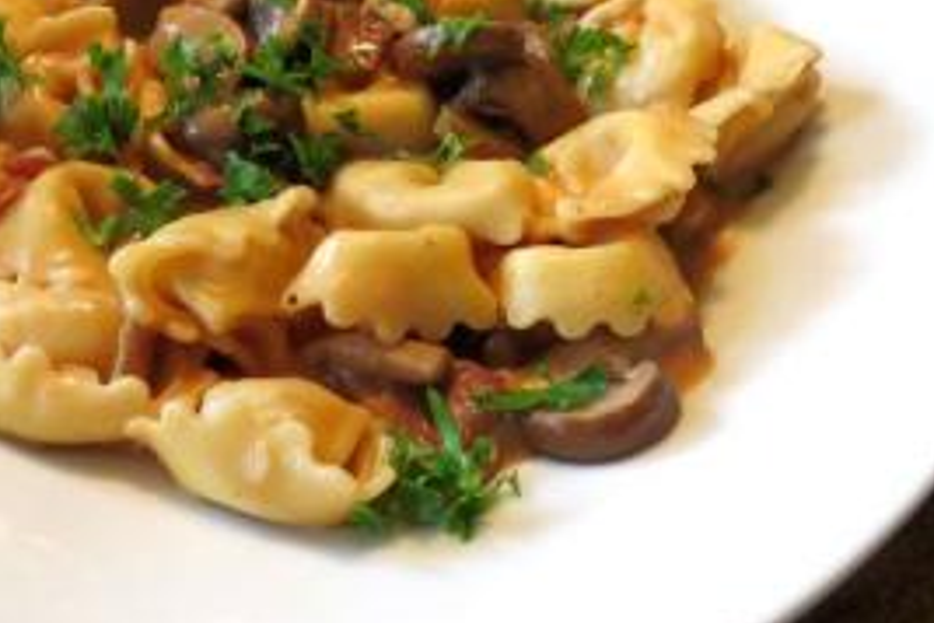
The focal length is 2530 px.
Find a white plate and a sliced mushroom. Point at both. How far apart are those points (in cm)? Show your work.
White plate: at (141, 558), depth ≈ 39.4 cm
Sliced mushroom: at (610, 421), depth ≈ 41.3 cm
Difference across the image ≈ 7.8 cm
Depth difference = 41.3 − 39.4 = 1.9 cm
Distance = √(difference across the image² + depth difference²) = √(7.8² + 1.9²) = 8.0 cm
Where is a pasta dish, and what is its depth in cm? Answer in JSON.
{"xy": [313, 176], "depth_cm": 46.9}
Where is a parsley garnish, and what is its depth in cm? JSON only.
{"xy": [439, 481], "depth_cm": 40.4}
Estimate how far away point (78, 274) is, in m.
0.45
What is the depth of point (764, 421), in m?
0.41
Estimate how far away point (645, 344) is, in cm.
43.1
